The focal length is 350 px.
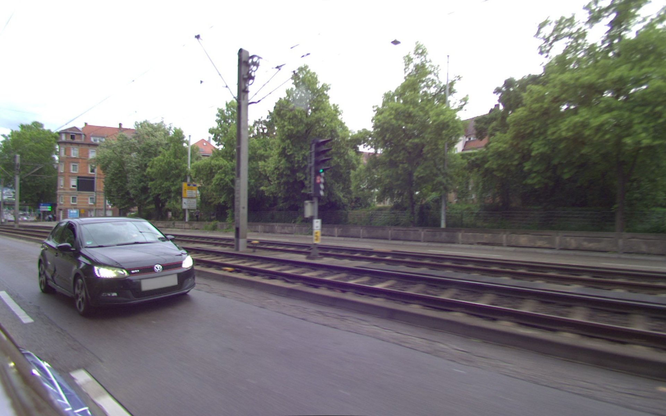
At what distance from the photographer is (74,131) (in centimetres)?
7809

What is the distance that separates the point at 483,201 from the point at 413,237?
23.7 feet

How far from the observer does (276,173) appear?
26567 millimetres

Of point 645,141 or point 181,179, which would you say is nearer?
point 645,141

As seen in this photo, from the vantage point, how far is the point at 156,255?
6702mm

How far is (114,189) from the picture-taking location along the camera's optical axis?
49.9m

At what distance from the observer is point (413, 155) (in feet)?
66.0

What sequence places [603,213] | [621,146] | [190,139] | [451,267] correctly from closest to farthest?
[451,267] → [621,146] → [603,213] → [190,139]

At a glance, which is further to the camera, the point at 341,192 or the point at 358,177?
the point at 341,192

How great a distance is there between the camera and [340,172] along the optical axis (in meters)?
28.7

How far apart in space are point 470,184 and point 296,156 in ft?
46.9

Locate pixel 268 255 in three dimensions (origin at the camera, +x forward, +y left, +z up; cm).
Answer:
(1156, 197, -159)

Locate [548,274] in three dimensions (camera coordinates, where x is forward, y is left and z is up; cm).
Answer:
(830, -529, -158)

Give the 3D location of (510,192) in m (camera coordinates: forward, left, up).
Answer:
(22.96, -12.10, 0.94)

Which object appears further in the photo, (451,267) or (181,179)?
(181,179)

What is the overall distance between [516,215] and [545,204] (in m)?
3.17

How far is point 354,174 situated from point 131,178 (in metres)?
35.9

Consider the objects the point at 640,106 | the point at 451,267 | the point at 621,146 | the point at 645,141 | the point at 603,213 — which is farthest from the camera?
the point at 603,213

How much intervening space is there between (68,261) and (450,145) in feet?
64.6

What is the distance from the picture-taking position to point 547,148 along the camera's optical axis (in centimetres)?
1596

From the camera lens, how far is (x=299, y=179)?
26491 millimetres

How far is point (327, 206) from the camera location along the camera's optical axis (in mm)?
31042

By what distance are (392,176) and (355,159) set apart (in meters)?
6.35
